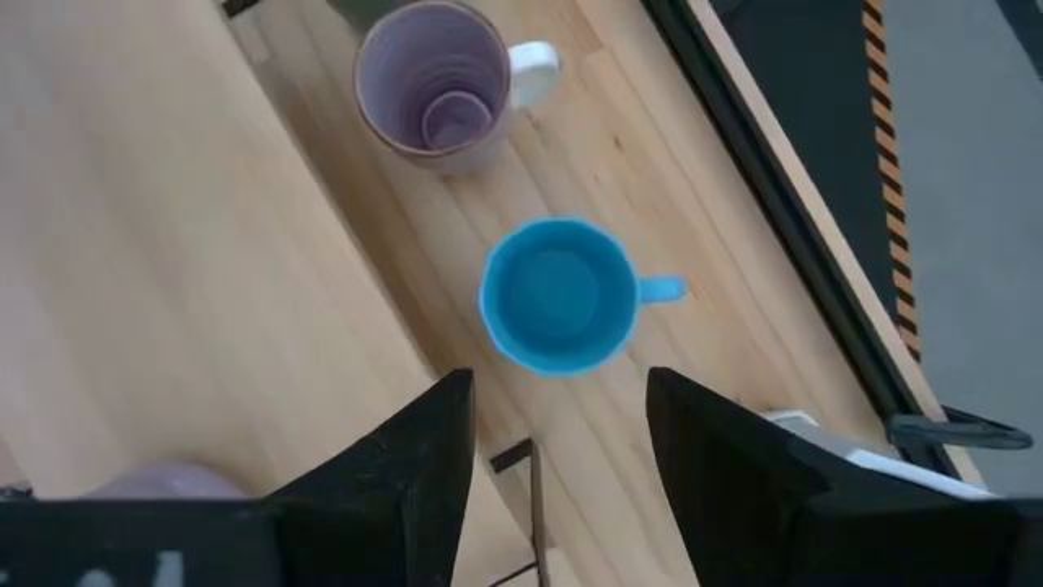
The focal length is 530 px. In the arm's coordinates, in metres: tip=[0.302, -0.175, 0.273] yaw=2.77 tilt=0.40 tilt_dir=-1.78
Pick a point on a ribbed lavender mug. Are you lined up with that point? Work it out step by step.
Ribbed lavender mug: pixel (444, 82)
Where the gripper would land: (560, 335)
Gap right in the image ≈ -0.079 m
Gap up in the image ≈ 0.171 m
Image right, in the arm's axes = (cos(yaw), sin(yaw)) = (cos(2.77), sin(2.77)) = (-0.932, 0.363)
Image up, in the arm's axes = (-sin(yaw), cos(yaw)) = (-0.363, -0.932)
Move = gap right × image right + gap up × image up = -0.079 × (-0.932, 0.363) + 0.171 × (-0.363, -0.932) = (0.012, -0.188) m
New position = tip + move = (0.302, -0.175) + (0.012, -0.188) = (0.314, -0.363) m
Length of the move = √(0.012² + (-0.188)²) = 0.188 m
Lined up (within 0.02 m)? 0.188 ≥ 0.02, so no
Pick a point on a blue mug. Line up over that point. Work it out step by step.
Blue mug: pixel (563, 294)
Where the gripper would land: (560, 335)
Gap right in the image ≈ 0.002 m
Gap up in the image ≈ 0.029 m
Image right, in the arm's axes = (cos(yaw), sin(yaw)) = (cos(2.77), sin(2.77)) = (-0.932, 0.363)
Image up, in the arm's axes = (-sin(yaw), cos(yaw)) = (-0.363, -0.932)
Move = gap right × image right + gap up × image up = 0.002 × (-0.932, 0.363) + 0.029 × (-0.363, -0.932) = (-0.012, -0.026) m
New position = tip + move = (0.302, -0.175) + (-0.012, -0.026) = (0.290, -0.201) m
Length of the move = √((-0.012)² + (-0.026)²) = 0.029 m
Lined up to begin with (within 0.02 m)? 0.029 ≥ 0.02, so no
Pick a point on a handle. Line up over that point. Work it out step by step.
Handle: pixel (660, 287)
Where the gripper would land: (560, 335)
Gap right in the image ≈ 0.056 m
Gap up in the image ≈ 0.029 m
Image right, in the arm's axes = (cos(yaw), sin(yaw)) = (cos(2.77), sin(2.77)) = (-0.932, 0.363)
Image up, in the arm's axes = (-sin(yaw), cos(yaw)) = (-0.363, -0.932)
Move = gap right × image right + gap up × image up = 0.056 × (-0.932, 0.363) + 0.029 × (-0.363, -0.932) = (-0.063, -0.007) m
New position = tip + move = (0.302, -0.175) + (-0.063, -0.007) = (0.239, -0.182) m
Length of the move = √((-0.063)² + (-0.007)²) = 0.063 m
Lined up to begin with (within 0.02 m)? 0.063 ≥ 0.02, so no
